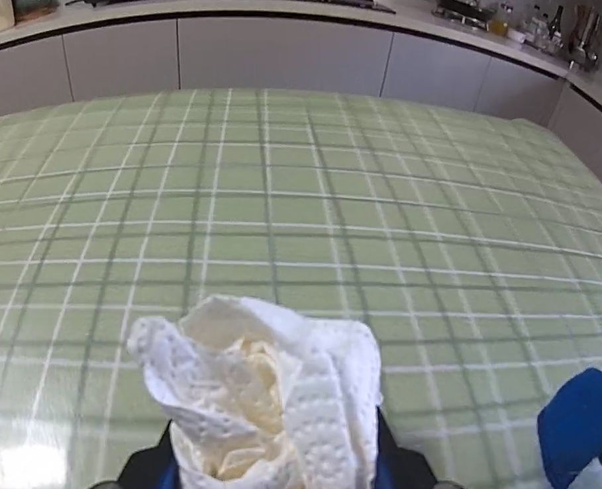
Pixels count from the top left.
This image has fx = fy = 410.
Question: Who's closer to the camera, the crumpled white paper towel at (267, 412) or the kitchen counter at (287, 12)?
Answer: crumpled white paper towel

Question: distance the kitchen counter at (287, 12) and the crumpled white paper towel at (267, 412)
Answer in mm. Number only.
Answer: 1500

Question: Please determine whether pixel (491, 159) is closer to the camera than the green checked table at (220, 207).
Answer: No.

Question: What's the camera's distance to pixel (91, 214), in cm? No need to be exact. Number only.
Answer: 26

